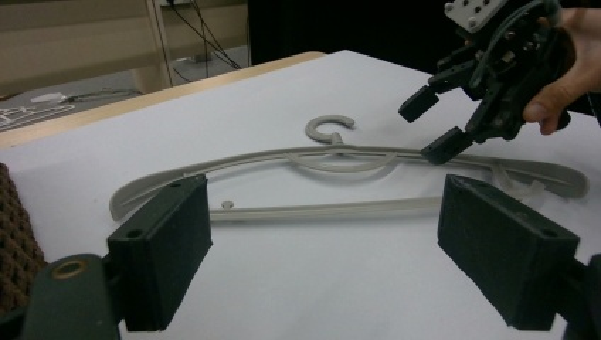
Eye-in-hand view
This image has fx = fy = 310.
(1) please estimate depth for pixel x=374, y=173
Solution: 0.320 metres.
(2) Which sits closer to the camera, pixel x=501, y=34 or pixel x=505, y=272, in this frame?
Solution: Pixel x=505, y=272.
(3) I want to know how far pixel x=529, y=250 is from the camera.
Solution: 0.068 metres.
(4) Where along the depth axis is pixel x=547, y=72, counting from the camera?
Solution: 0.237 metres.
